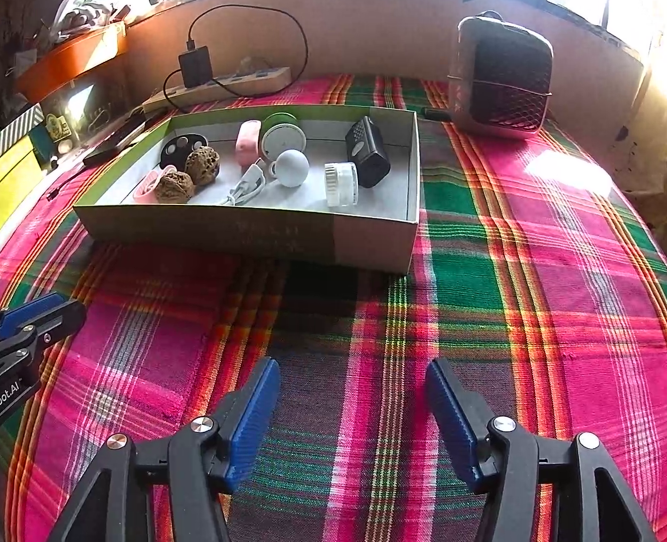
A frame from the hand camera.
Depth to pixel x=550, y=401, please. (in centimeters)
Maybe 10.4 centimeters.
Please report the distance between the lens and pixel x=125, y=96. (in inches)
18.6 inches from the camera.
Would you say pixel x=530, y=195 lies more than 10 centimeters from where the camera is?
Yes.
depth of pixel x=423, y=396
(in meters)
About 0.114 meters.
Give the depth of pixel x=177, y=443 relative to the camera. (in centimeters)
Roughly 6.2 centimeters.
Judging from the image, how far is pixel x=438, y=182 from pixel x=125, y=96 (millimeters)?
Around 672 millimeters, point to point.
